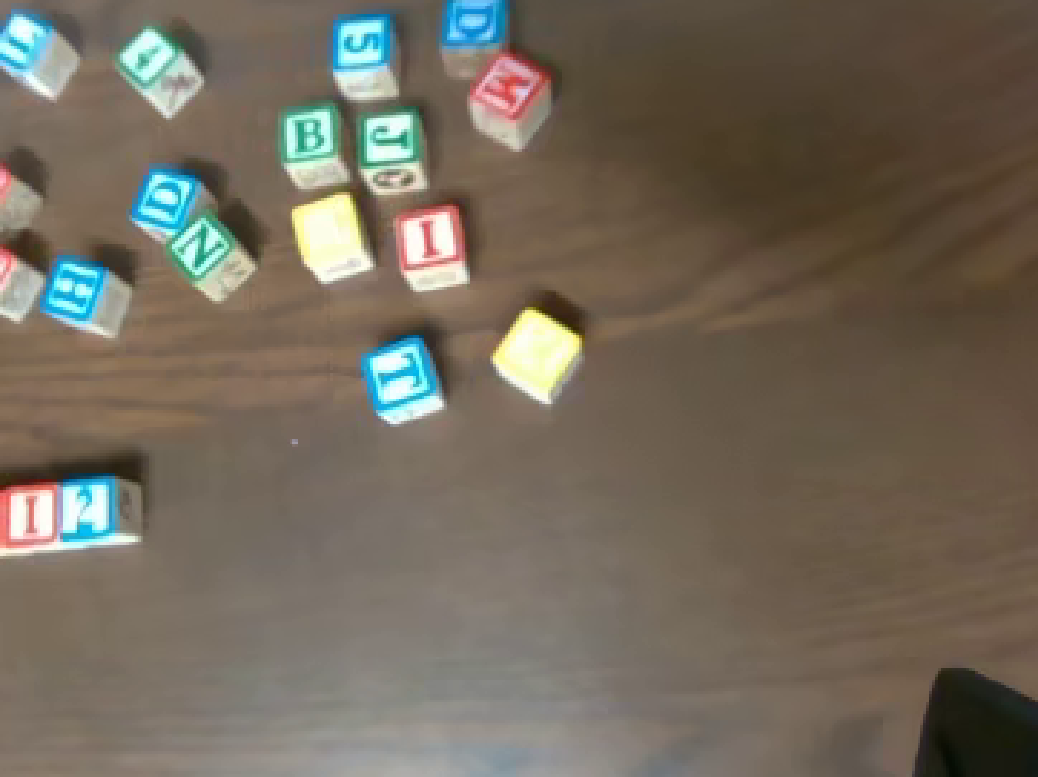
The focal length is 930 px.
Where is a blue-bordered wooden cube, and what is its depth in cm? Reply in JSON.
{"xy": [397, 368], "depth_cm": 43.8}
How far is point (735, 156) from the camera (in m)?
0.457
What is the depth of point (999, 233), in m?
0.427
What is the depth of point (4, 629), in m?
0.485
